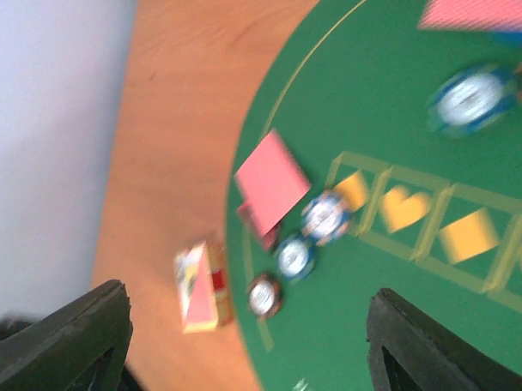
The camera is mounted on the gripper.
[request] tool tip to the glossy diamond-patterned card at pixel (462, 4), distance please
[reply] ~9.9 in.
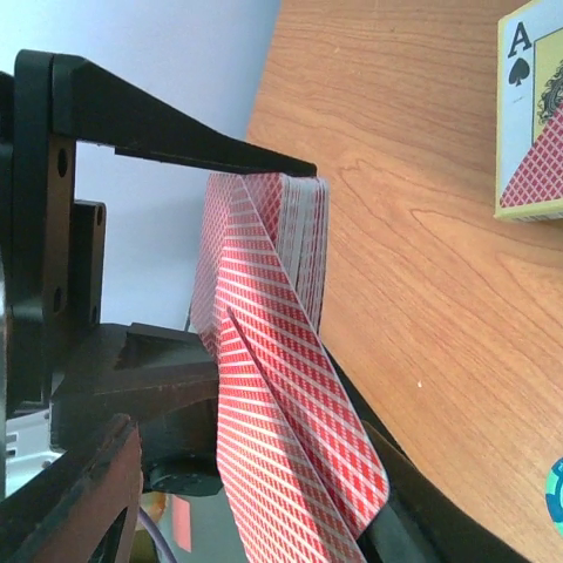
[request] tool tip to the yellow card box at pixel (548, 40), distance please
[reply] ~7.9 in.
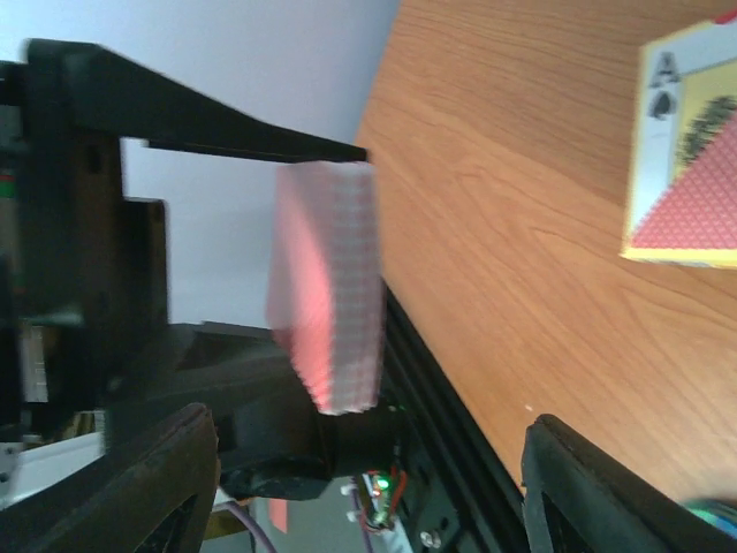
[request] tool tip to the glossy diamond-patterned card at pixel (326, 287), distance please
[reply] ~1.4 in.
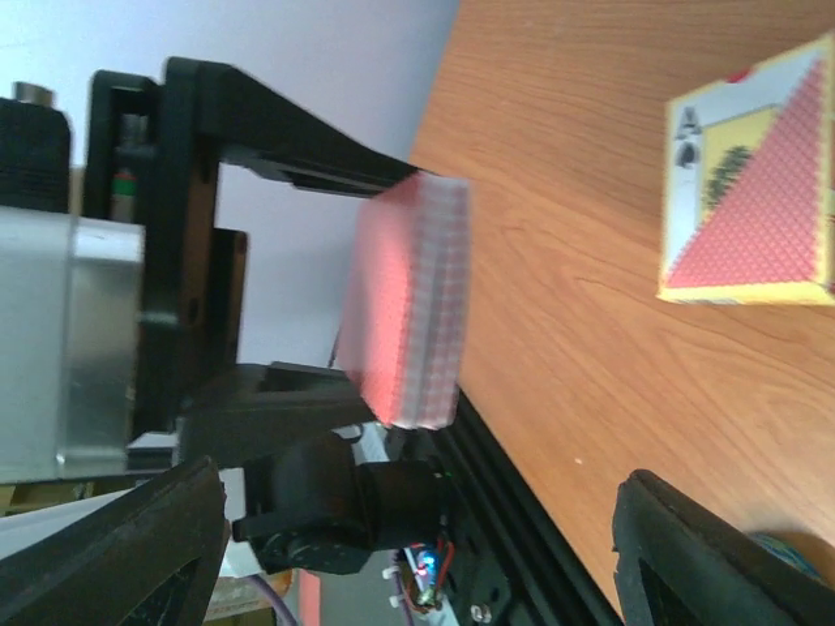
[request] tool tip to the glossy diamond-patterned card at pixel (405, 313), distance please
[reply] ~1.7 in.
